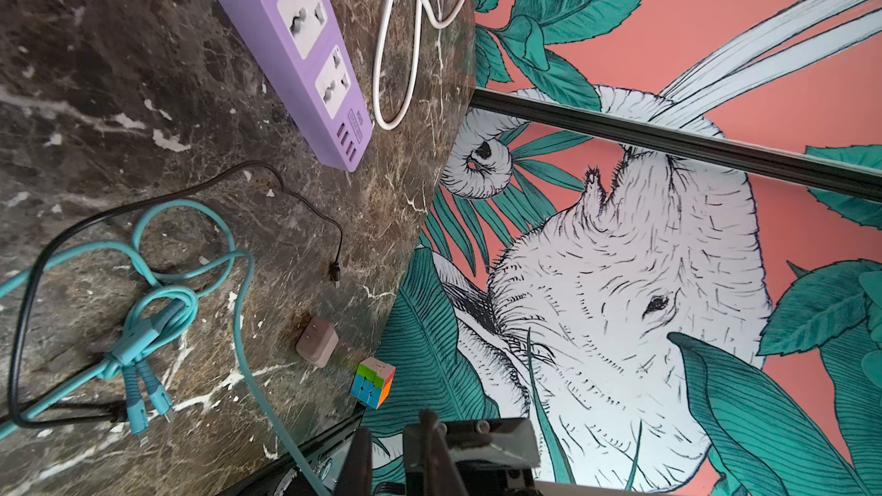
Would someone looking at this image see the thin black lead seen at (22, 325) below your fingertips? no
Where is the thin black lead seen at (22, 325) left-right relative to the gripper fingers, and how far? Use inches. left: 6
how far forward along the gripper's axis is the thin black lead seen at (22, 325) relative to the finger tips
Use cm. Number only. 4
